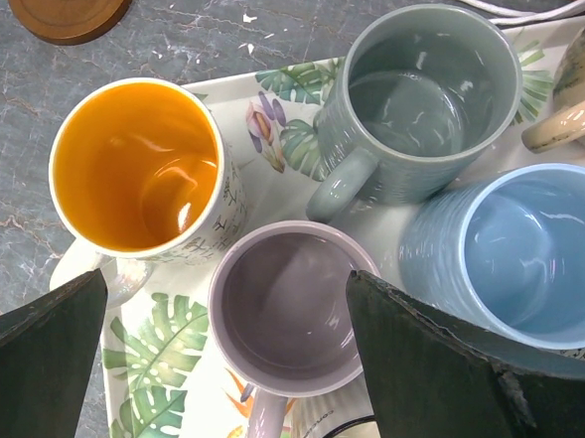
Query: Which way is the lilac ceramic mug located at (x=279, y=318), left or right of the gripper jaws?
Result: My answer: right.
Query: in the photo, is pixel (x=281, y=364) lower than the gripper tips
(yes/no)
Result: Yes.
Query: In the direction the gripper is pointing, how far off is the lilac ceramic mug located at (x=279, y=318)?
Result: 6.1 cm in the pointing direction.
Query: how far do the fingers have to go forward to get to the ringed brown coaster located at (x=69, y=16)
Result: It's 27.3 cm.
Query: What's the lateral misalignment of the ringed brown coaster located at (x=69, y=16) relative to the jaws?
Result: Estimate: 12.9 cm left.
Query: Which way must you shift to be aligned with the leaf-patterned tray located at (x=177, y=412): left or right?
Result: The answer is left.
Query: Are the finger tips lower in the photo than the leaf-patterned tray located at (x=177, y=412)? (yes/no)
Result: No.
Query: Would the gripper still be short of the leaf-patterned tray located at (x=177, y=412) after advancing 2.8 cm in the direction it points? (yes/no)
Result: No.
